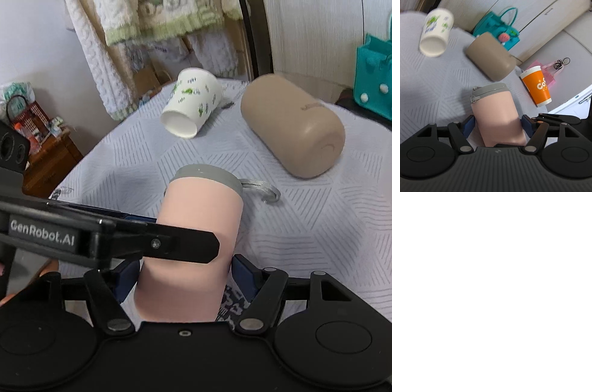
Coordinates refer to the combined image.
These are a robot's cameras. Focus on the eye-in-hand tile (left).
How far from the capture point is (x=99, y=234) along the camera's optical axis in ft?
0.258

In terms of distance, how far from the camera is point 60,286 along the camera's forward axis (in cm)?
6.9

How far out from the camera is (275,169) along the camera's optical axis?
0.225 m

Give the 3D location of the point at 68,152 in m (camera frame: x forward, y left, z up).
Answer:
(0.911, 0.592, 0.212)

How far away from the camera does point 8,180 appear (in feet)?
0.389

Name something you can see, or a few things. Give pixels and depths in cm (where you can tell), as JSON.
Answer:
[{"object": "tan cylindrical container", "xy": [293, 123], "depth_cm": 17.5}, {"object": "tumbler there", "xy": [202, 207], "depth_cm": 12.8}, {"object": "teal handbag", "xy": [390, 78]}]

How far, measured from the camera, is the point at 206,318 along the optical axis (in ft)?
0.375

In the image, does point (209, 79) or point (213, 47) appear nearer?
point (209, 79)

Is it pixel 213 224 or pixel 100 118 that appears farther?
pixel 100 118

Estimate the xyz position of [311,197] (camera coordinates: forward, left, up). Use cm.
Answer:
(19.6, -11.2, 0.1)

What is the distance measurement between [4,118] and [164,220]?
3.853ft

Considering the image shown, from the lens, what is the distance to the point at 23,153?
13.3 cm

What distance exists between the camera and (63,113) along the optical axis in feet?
3.662

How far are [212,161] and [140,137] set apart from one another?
129 mm

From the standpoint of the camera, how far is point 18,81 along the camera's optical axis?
0.804 m

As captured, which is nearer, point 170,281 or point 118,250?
point 118,250

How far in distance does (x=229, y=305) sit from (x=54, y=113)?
1.378 meters

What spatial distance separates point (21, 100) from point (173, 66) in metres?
0.874
